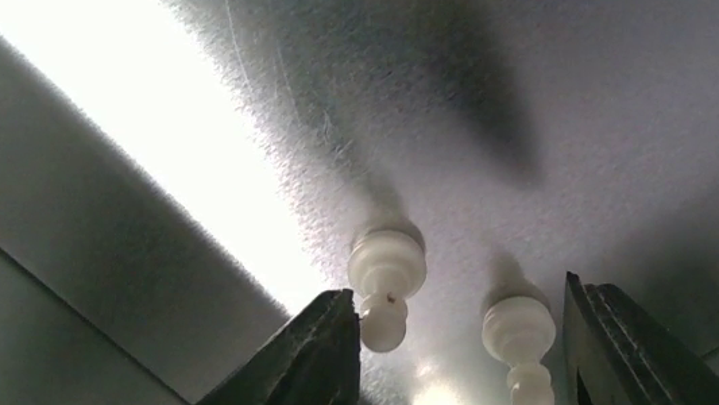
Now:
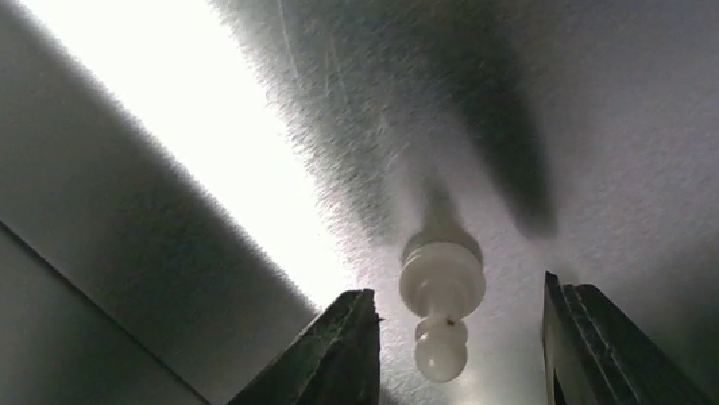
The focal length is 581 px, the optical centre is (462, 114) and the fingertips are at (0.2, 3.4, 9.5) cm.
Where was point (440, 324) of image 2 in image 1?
[381, 301]
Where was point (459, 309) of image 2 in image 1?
[401, 290]
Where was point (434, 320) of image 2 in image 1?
[375, 298]
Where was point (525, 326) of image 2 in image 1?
[465, 303]
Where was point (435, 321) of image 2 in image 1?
[376, 299]
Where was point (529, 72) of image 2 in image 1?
[461, 72]
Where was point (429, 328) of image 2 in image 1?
[371, 305]
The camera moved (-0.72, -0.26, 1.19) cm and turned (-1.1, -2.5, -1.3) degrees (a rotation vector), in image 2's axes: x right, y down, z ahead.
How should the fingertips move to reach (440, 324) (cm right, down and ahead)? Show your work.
Same point in image 1: (381, 301)
Lens distortion: small
With the camera's turn undone = (381, 301) rotated by (1.1, 2.5, 1.3) degrees = (403, 286)
Parallax in y = 286 - 324 = -38 px
Pixels from centre = 286 - 114 = 172 px
Depth = (focal length * move down - pixels from centre * move ahead) / parallax = (581 * (-0.26) - 172 * 1.19) / (-38) = (-151.06 - 204.68) / (-38) = -355.74 / (-38) = 9.4 cm
Right of the camera = (x - centre x) * depth / focal length = (440 - 462) * 9.4 / 581 = -0.4 cm
Down from the camera = (y - centre y) * depth / focal length = (324 - 114) * 9.4 / 581 = 3.4 cm
From the fingertips = (right, down, depth) - fingertips = (-0.4, 3.4, 9.4) - (0.2, 3.4, 9.5) = (-0.6, 0.0, -0.1) cm
Between the fingers? yes
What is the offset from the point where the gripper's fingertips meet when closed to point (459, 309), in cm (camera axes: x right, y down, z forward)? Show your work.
Same point in image 1: (401, 290)
Lens distortion: small
With the camera's turn undone = (401, 290) rotated by (1.1, 2.5, 1.3) degrees = (423, 276)
Parallax in x = 423 - 459 = -36 px
Pixels from centre = 423 - 462 = -39 px
Depth = (focal length * move right - pixels from centre * move ahead) / parallax = (581 * (-0.72) - (-39) * 1.19) / (-36) = (-418.32 - (-46.41)) / (-36) = -371.91 / (-36) = 10.3 cm
Right of the camera = (x - centre x) * depth / focal length = (459 - 462) * 10.3 / 581 = -0.1 cm
Down from the camera = (y - centre y) * depth / focal length = (309 - 114) * 10.3 / 581 = 3.5 cm
From the fingertips = (right, down, depth) - fingertips = (-0.1, 3.5, 10.3) - (0.2, 3.4, 9.5) = (-0.3, 0.1, 0.8) cm
Between the fingers? maybe
